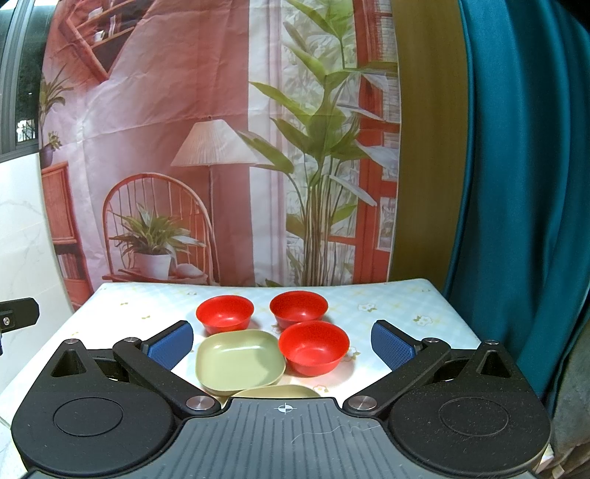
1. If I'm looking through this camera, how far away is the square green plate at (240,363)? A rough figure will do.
0.44m
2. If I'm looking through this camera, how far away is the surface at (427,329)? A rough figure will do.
0.51m
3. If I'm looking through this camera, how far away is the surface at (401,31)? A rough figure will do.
0.52m
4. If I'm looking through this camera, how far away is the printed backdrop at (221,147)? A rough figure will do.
0.66m
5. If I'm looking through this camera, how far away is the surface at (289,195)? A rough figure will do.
0.70m
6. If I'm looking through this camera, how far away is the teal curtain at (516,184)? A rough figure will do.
0.43m
